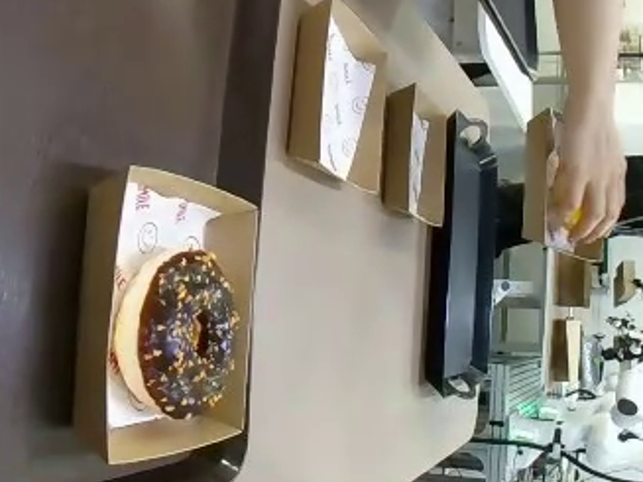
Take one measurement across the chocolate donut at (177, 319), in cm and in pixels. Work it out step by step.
Real size: about 8.9 cm
Opposite edges: (163, 412), (188, 251)
Apparent size = sqrt((188 - 163)^2 + (412 - 251)^2) = 163 px
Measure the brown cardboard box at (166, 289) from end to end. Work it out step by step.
Real size: about 15.3 cm
Opposite edges: (156, 458), (174, 175)
Apparent size = sqrt((174 - 156)^2 + (458 - 175)^2) = 284 px
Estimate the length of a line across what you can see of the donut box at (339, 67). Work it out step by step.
Real size: about 15.8 cm
Opposite edges: (333, 177), (343, 4)
Apparent size = sqrt((343 - 333)^2 + (177 - 4)^2) = 173 px
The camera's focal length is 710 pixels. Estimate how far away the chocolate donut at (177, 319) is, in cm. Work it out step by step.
Depth = focal length * real size / apparent size = 710 * 8.9 / 163 = 38.8 cm
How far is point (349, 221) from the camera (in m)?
0.705
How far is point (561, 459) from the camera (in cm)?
310.5
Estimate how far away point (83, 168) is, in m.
0.341
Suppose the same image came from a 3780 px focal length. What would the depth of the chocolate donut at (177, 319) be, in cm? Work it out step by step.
Depth = focal length * real size / apparent size = 3780 * 8.9 / 163 = 206.4 cm
